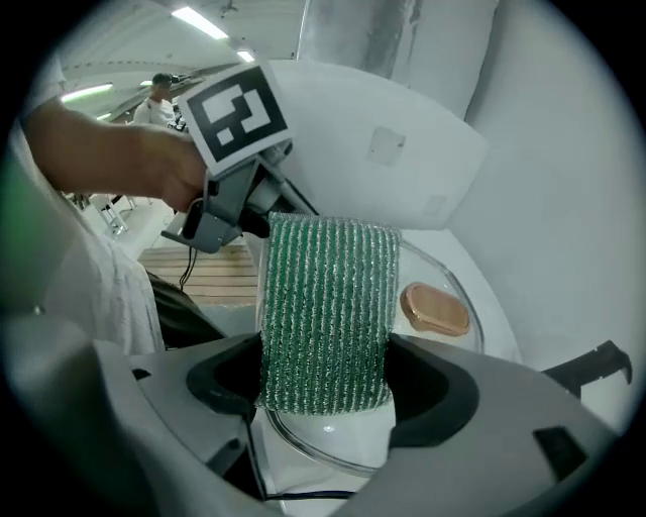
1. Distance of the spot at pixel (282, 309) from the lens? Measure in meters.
approx. 0.076 m
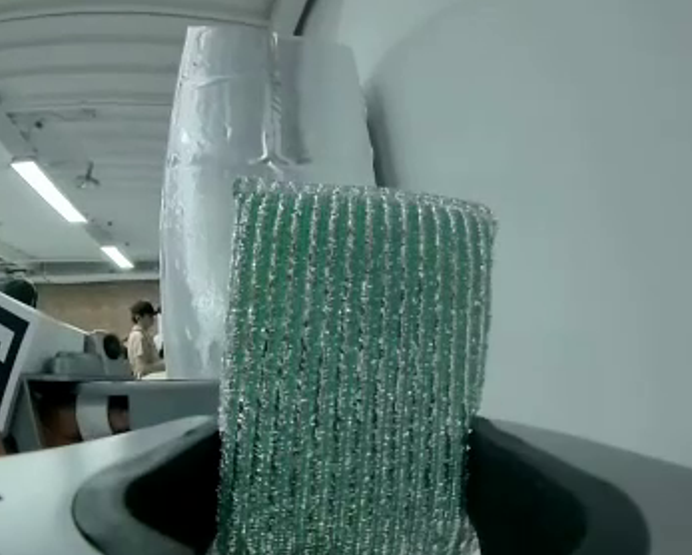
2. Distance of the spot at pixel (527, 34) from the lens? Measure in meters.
approx. 0.308 m
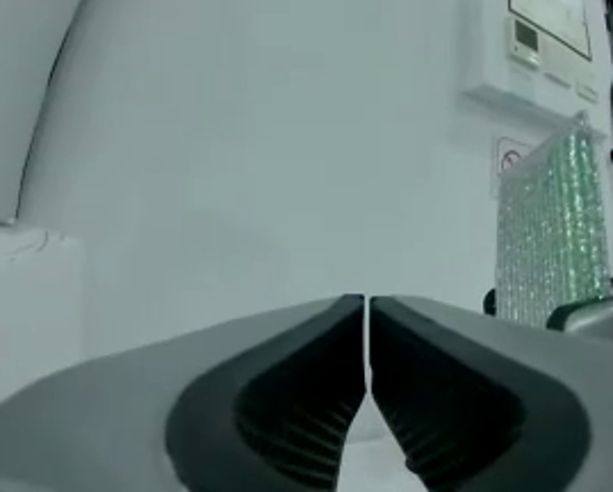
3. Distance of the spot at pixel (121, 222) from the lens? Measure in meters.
approx. 0.377 m
